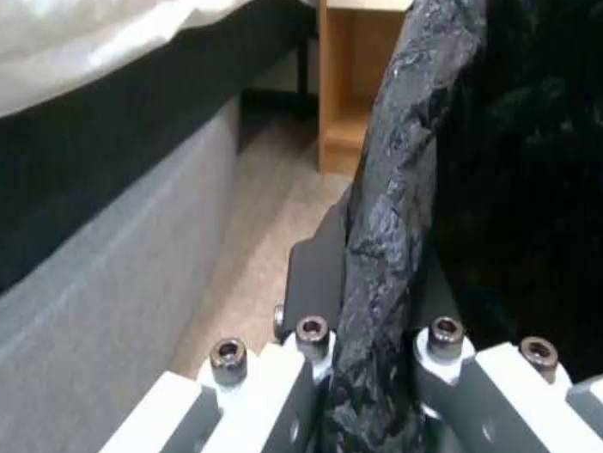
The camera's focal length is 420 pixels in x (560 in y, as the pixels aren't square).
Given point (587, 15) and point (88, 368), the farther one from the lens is point (88, 368).
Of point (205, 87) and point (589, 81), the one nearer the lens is point (589, 81).
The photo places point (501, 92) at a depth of 6.3 inches.
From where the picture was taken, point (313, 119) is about 48.1 inches away.
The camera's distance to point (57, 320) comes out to 14.4 inches.
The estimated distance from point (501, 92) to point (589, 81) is 1.5 inches.
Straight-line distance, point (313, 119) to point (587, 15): 43.0 inches.
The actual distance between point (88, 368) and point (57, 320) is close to 2.1 inches.
